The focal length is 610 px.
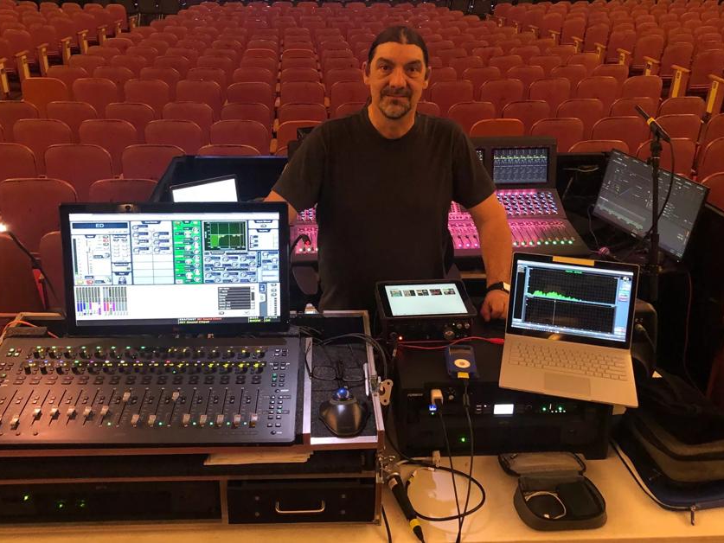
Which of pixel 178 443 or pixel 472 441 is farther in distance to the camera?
pixel 472 441

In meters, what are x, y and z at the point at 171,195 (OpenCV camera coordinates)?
(-0.64, -0.25, 2.03)

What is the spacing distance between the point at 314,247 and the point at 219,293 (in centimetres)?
115

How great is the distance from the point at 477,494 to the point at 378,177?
3.35ft

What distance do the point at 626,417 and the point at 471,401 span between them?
0.40 m

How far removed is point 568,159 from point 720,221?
835 millimetres

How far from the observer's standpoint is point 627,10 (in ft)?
36.3

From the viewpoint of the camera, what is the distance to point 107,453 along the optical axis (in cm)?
120

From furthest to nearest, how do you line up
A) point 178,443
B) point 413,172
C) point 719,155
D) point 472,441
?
point 719,155
point 413,172
point 472,441
point 178,443

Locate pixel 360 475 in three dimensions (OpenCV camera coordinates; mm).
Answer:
(-4, 417, 1252)

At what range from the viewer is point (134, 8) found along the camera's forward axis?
13.3 meters

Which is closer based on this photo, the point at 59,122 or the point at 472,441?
the point at 472,441

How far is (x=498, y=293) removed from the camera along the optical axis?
172 centimetres

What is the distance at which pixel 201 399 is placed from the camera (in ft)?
4.27

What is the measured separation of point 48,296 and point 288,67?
4.90 metres

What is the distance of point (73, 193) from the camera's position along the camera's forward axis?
10.8 feet

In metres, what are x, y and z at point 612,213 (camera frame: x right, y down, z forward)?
(1.17, -0.27, 2.91)

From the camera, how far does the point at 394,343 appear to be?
1.55 meters

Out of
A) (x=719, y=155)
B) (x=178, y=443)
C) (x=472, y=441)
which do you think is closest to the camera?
(x=178, y=443)

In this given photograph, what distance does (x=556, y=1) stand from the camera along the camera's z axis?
46.1ft

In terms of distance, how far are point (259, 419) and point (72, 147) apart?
10.9 ft

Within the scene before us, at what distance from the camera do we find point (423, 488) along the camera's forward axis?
139 centimetres

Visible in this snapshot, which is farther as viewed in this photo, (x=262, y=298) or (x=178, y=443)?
(x=262, y=298)
